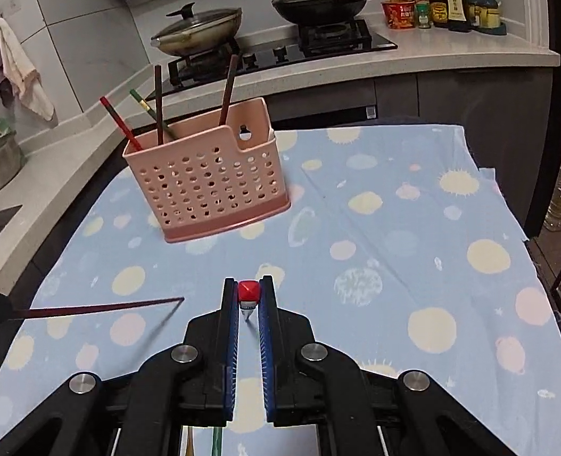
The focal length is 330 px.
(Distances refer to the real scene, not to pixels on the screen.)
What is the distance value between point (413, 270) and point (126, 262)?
1.238 ft

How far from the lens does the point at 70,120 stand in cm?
81.1

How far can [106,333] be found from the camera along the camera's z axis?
34.2cm

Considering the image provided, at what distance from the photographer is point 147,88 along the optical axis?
105.8 centimetres

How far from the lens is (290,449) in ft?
0.733

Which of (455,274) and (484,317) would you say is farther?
(455,274)

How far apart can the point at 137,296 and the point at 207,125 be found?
241 mm

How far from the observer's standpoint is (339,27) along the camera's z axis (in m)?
0.907

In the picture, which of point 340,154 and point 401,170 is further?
point 340,154

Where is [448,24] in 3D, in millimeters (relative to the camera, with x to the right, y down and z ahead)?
(617, -697, 894)

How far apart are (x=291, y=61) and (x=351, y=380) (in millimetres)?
890

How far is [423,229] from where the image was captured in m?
0.374

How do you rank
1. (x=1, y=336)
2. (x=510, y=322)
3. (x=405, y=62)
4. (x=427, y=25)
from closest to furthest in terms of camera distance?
(x=510, y=322)
(x=1, y=336)
(x=405, y=62)
(x=427, y=25)

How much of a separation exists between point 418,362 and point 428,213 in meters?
0.200

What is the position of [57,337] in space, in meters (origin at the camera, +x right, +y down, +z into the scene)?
(-0.290, 0.151, 0.346)

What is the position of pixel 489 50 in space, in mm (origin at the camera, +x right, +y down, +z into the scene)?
(596, -471, 682)

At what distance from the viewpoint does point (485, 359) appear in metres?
0.239

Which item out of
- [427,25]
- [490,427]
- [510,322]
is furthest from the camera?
[427,25]

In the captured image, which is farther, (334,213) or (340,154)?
(340,154)

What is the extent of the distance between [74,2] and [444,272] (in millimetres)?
1198

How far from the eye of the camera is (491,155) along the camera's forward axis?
0.881 metres

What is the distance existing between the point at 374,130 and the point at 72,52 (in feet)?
2.908

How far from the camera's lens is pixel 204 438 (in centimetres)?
24.0
